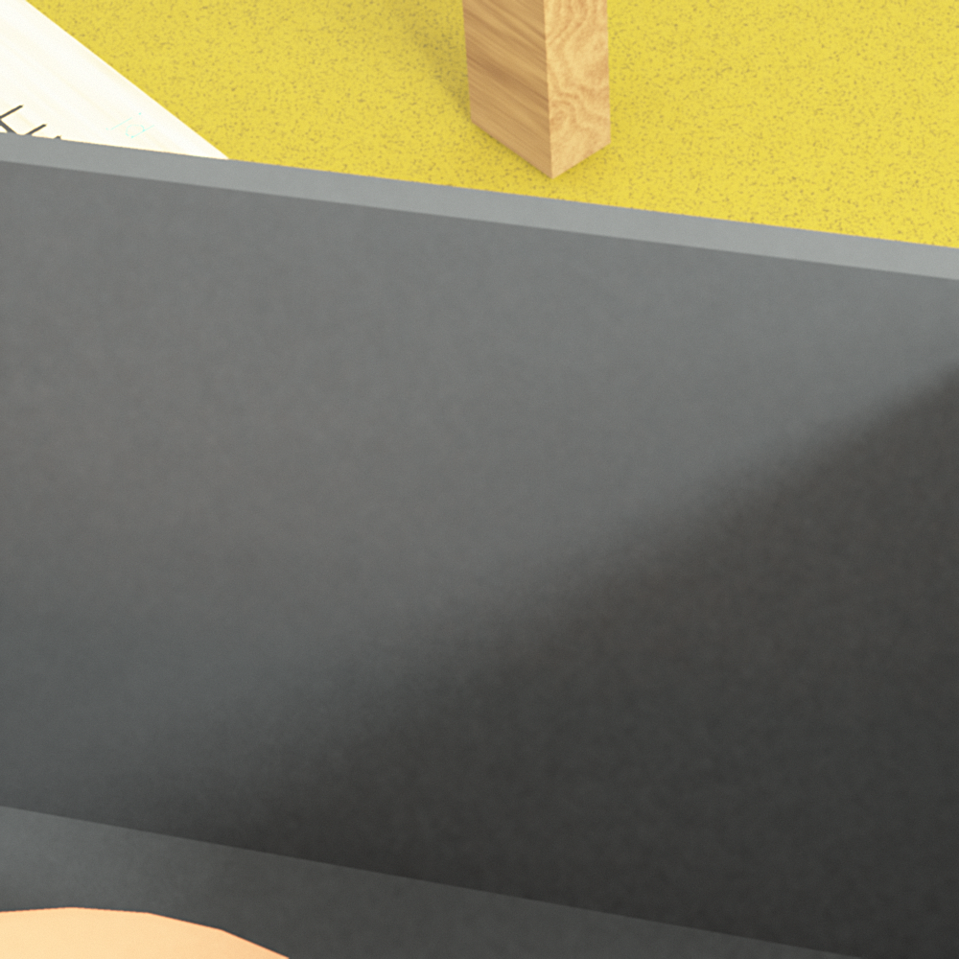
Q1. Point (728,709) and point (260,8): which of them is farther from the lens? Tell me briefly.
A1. It's point (260,8).

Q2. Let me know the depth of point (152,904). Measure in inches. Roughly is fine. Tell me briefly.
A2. 25 inches from the camera.

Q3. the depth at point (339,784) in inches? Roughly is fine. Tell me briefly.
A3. The depth is 24 inches.

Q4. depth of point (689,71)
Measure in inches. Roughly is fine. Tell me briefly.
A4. Its depth is about 83 inches.

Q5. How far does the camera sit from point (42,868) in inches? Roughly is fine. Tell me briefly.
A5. Approximately 26 inches.

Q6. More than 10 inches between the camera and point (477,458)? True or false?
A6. True

